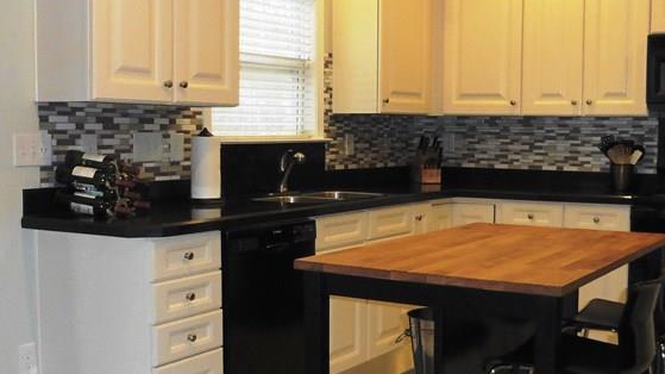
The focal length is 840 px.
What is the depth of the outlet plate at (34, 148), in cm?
324.9
